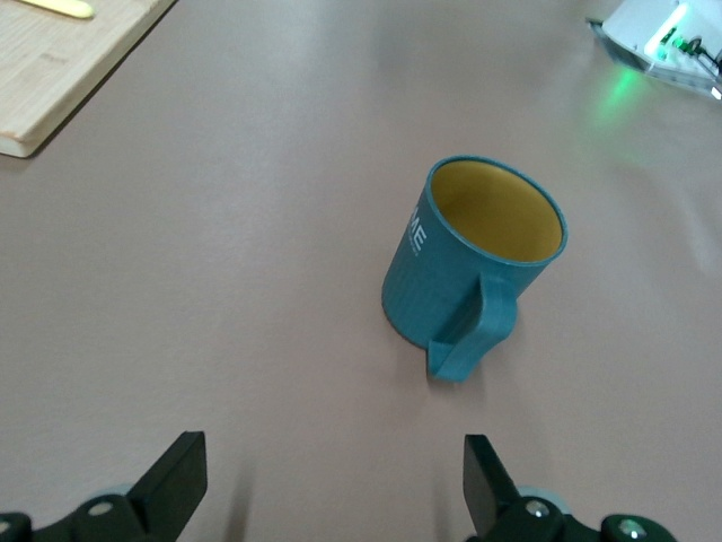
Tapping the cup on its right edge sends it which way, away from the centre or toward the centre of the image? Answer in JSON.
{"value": "toward the centre"}

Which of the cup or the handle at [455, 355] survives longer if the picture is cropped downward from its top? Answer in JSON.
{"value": "the handle"}

